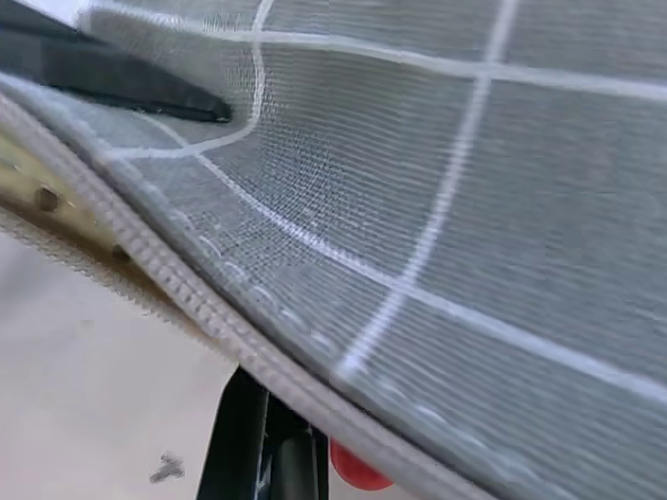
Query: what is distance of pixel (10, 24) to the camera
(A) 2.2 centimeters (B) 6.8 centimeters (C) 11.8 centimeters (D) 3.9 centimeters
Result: B
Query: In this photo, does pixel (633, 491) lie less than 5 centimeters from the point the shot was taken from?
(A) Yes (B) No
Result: B
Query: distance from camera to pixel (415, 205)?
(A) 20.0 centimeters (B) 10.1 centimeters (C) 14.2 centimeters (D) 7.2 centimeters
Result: D
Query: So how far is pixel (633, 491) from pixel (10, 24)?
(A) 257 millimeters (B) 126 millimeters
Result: B
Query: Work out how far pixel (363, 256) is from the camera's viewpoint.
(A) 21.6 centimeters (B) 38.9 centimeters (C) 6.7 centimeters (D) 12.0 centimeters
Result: C
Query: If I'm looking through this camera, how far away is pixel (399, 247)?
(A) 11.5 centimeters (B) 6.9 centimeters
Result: B
